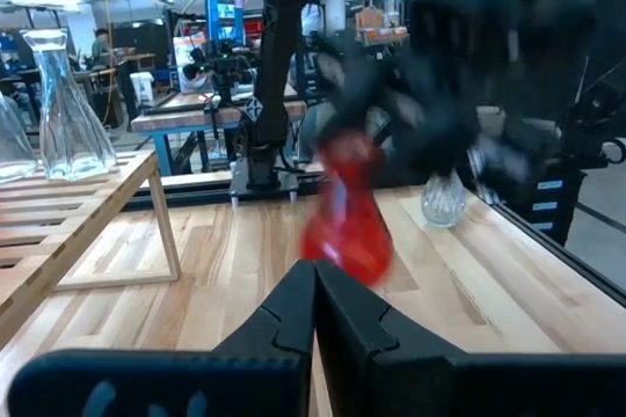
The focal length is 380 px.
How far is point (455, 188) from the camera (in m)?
0.53
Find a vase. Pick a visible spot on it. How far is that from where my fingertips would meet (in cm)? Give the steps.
Where the fingertips would meet: pixel (317, 277), depth ≈ 11.0 cm
Vase: pixel (78, 154), depth ≈ 35.3 cm
Forward = object depth - fingertip depth = 35.3 - 11.0 = 24.3 cm
Right of the fingertips ≈ -20.4 cm
Down from the fingertips ≈ -7.3 cm
Total distance = sqrt(forward^2 + right^2 + down^2) = sqrt(24.3^2 + (-20.4)^2 + (-7.3)^2) = 32.6 cm
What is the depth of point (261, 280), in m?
0.47
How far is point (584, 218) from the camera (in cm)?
234.0
